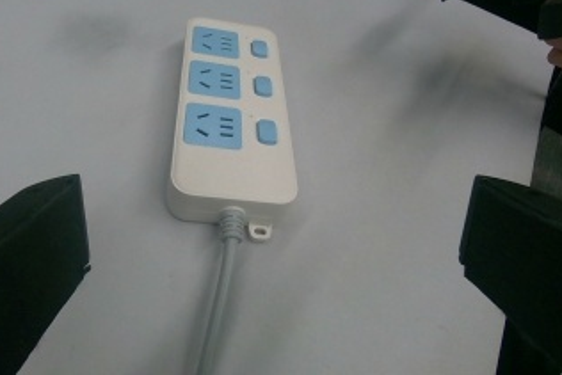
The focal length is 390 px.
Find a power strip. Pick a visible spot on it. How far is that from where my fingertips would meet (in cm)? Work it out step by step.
Where the fingertips would meet: pixel (271, 187), depth: about 11.4 cm
Power strip: pixel (232, 123), depth: about 23.6 cm
Ahead = object depth - fingertip depth = 23.6 - 11.4 = 12.2 cm
Right of the fingertips: about -1.4 cm
Down from the fingertips: about -3.1 cm
Total distance = sqrt(ahead^2 + right^2 + down^2) = sqrt(12.2^2 + (-1.4)^2 + (-3.1)^2) = 12.7 cm
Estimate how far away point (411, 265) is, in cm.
23.2
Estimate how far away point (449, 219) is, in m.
0.261
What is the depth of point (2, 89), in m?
0.255
